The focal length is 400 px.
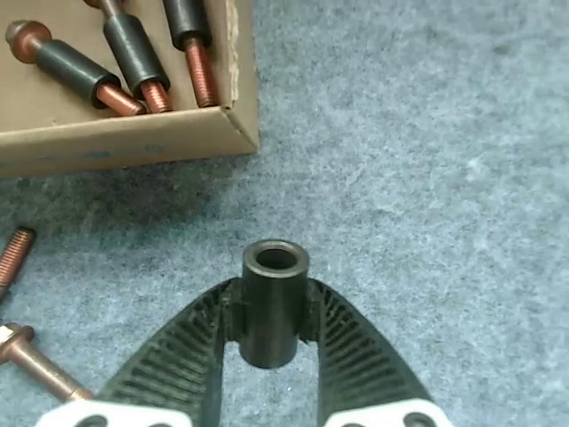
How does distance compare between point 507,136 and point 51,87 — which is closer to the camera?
point 507,136

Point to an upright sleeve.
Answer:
(275, 264)

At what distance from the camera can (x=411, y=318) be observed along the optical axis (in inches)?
6.61

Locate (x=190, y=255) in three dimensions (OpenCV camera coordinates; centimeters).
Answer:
(-4.8, 1.9, 18.4)

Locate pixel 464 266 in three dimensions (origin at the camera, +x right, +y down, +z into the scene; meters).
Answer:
(0.070, 0.022, 0.167)

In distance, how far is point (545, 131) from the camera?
167mm

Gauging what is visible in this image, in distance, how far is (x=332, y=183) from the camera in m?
0.18

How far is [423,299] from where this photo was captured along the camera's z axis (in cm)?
16.8

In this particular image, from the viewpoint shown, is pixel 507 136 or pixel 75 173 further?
pixel 75 173

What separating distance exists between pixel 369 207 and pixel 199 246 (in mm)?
79

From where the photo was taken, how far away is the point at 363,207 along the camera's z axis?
175 mm

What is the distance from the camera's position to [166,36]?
194mm

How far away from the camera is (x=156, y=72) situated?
0.18 meters

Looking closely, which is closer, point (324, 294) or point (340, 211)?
point (324, 294)

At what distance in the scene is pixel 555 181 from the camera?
165 mm

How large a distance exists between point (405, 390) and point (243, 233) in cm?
11.4

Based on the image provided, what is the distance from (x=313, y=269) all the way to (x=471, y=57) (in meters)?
0.12
